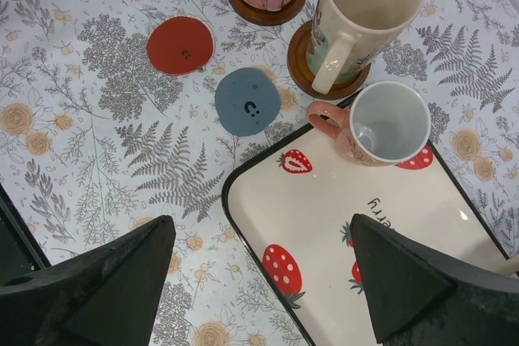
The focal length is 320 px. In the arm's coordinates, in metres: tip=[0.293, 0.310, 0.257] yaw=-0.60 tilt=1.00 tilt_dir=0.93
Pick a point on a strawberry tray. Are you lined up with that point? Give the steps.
Strawberry tray: at (292, 199)
Spot straight below the gripper: (252, 221)
Error right in the picture ≈ 0.050 m
Error up in the picture ≈ 0.027 m
Picture right, in the arm's axes = (cos(yaw), sin(yaw)) = (cos(-0.60), sin(-0.60)) = (0.825, -0.565)
Picture up, in the arm's axes = (-sin(yaw), cos(yaw)) = (0.565, 0.825)
Move = error right × picture right + error up × picture up = 0.050 × (0.825, -0.565) + 0.027 × (0.565, 0.825) = (0.057, -0.006) m
Goal = tip + move = (0.293, 0.310) + (0.057, -0.006) = (0.350, 0.304) m
Length of the move = √(0.057² + (-0.006)²) = 0.057 m
Lined up (within 0.02 m)? 0.057 ≥ 0.02, so no
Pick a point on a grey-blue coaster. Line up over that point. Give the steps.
Grey-blue coaster: at (246, 94)
Spot straight below the gripper: (252, 221)
Error right in the picture ≈ -0.007 m
Error up in the picture ≈ 0.161 m
Picture right, in the arm's axes = (cos(yaw), sin(yaw)) = (cos(-0.60), sin(-0.60)) = (0.825, -0.565)
Picture up, in the arm's axes = (-sin(yaw), cos(yaw)) = (0.565, 0.825)
Move = error right × picture right + error up × picture up = -0.007 × (0.825, -0.565) + 0.161 × (0.565, 0.825) = (0.085, 0.137) m
Goal = tip + move = (0.293, 0.310) + (0.085, 0.137) = (0.378, 0.447) m
Length of the move = √(0.085² + 0.137²) = 0.161 m
Lined up before moving (within 0.02 m)? 0.161 ≥ 0.02, so no
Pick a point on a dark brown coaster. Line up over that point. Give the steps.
Dark brown coaster: at (301, 74)
Spot straight below the gripper: (252, 221)
Error right in the picture ≈ 0.063 m
Error up in the picture ≈ 0.186 m
Picture right, in the arm's axes = (cos(yaw), sin(yaw)) = (cos(-0.60), sin(-0.60)) = (0.825, -0.565)
Picture up, in the arm's axes = (-sin(yaw), cos(yaw)) = (0.565, 0.825)
Move = error right × picture right + error up × picture up = 0.063 × (0.825, -0.565) + 0.186 × (0.565, 0.825) = (0.157, 0.118) m
Goal = tip + move = (0.293, 0.310) + (0.157, 0.118) = (0.450, 0.428) m
Length of the move = √(0.157² + 0.118²) = 0.196 m
Lined up before moving (within 0.02 m)? 0.196 ≥ 0.02, so no
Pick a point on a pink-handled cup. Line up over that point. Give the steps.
Pink-handled cup: at (380, 133)
Spot straight below the gripper: (252, 221)
Error right in the picture ≈ 0.157 m
Error up in the picture ≈ 0.106 m
Picture right, in the arm's axes = (cos(yaw), sin(yaw)) = (cos(-0.60), sin(-0.60)) = (0.825, -0.565)
Picture up, in the arm's axes = (-sin(yaw), cos(yaw)) = (0.565, 0.825)
Move = error right × picture right + error up × picture up = 0.157 × (0.825, -0.565) + 0.106 × (0.565, 0.825) = (0.189, -0.001) m
Goal = tip + move = (0.293, 0.310) + (0.189, -0.001) = (0.482, 0.309) m
Length of the move = √(0.189² + (-0.001)²) = 0.189 m
Lined up before moving (within 0.02 m)? 0.189 ≥ 0.02, so no
